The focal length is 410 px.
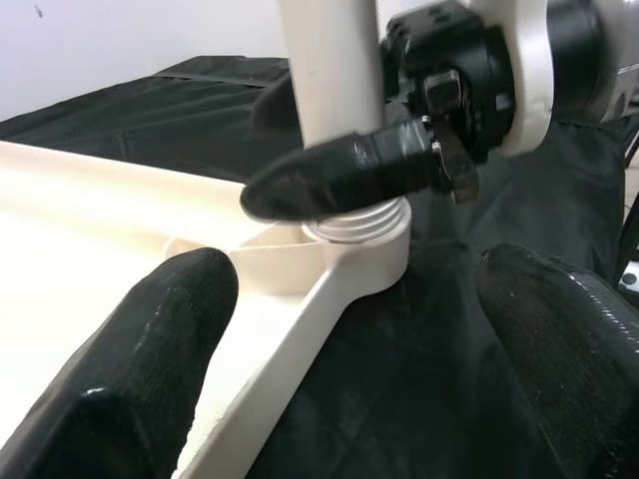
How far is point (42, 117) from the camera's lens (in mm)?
495

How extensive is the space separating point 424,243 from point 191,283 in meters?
0.185

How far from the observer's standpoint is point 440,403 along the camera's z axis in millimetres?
166

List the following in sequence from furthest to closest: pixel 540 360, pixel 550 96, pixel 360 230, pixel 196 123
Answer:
pixel 196 123, pixel 360 230, pixel 550 96, pixel 540 360

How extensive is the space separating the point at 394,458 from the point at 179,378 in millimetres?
115

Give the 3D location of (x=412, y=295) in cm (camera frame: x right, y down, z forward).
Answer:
(4.6, 2.9, 21.1)

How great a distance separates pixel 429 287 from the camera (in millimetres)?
214

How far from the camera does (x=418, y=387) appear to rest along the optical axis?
0.565 feet

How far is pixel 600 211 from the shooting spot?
0.250 meters

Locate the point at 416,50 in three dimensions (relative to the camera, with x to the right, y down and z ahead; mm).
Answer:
(30, -62, 132)

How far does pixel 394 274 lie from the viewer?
0.675ft

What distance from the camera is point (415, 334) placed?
193mm

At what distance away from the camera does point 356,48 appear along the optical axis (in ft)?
0.454

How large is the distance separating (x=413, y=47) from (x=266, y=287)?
0.126 meters

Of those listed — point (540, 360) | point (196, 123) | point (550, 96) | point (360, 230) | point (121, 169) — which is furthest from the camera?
point (196, 123)

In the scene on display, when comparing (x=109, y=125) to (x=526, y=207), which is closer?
(x=526, y=207)

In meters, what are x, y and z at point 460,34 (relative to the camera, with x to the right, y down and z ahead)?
(0.044, -0.066, 0.130)

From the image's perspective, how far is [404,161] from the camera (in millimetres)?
126

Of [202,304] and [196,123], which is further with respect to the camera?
[196,123]

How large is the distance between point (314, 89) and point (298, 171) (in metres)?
0.038

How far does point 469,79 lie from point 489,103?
0.41 inches

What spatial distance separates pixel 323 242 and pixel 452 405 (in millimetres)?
87
